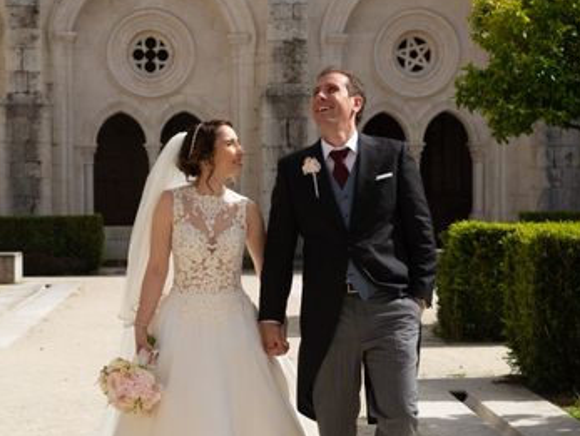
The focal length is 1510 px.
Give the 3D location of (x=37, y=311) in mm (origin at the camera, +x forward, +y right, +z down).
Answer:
(18697, -3133, 1161)

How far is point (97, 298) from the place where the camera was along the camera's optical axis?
21.3m

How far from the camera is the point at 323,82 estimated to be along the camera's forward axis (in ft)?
20.9

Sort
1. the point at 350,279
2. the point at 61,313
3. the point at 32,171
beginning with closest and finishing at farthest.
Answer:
the point at 350,279
the point at 61,313
the point at 32,171

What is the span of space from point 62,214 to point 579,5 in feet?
41.4

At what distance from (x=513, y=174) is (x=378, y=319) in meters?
24.3

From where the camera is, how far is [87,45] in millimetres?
29547

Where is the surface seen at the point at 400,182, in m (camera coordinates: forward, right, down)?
(6.42, 0.47, -0.15)

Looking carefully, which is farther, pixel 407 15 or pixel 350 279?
pixel 407 15

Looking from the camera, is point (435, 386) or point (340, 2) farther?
point (340, 2)

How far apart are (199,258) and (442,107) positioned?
24.0 m

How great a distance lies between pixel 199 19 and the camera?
97.5 feet

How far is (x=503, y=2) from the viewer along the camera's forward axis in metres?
19.9

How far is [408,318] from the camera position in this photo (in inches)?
248

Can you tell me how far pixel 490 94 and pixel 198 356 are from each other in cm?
1333

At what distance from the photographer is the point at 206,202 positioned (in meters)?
6.60

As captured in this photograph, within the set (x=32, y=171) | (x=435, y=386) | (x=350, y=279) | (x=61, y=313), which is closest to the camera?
(x=350, y=279)

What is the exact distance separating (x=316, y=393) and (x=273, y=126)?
22343mm

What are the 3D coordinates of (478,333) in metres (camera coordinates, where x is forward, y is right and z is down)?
(15.25, 1.90, 1.16)

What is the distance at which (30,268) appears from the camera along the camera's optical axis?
2683cm

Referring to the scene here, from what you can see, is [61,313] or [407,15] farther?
[407,15]

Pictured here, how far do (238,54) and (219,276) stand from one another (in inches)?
910

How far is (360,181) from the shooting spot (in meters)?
6.35
